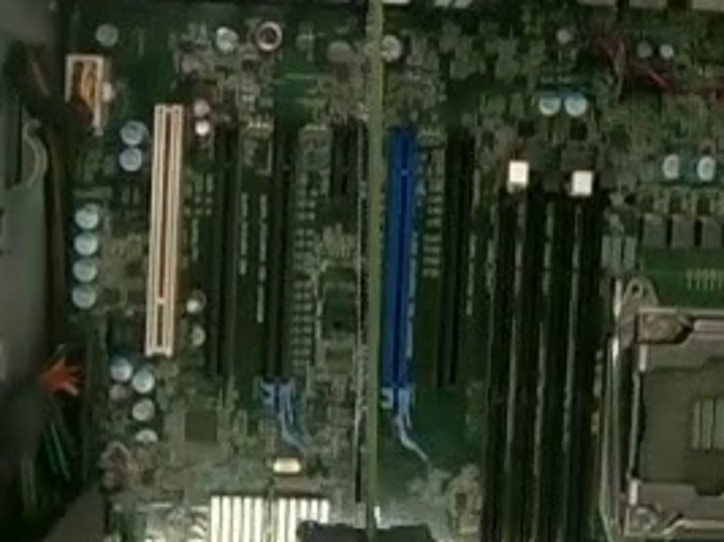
As the crow flies, the socket at (709, 426) to the ram at (375, 272) is 134 millimeters.
Looking through the camera, the ram at (375, 272) is about 373 millimeters away.
From pixel (296, 134) to pixel (199, 356) it is 86 millimeters.
In this image, the depth of pixel (519, 340) is roughly 385 millimeters.
The depth of pixel (155, 269) is 361 millimeters.
From the viewpoint of this photo, the socket at (709, 426) is 391 millimeters away.
